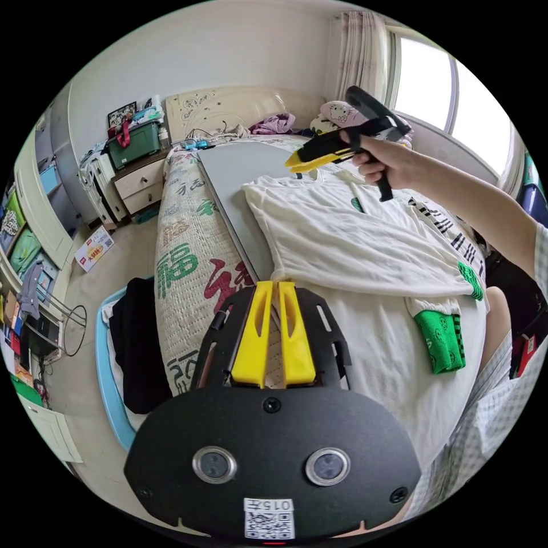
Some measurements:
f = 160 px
distance from camera to the grey board seen at (240, 171): 0.445 meters
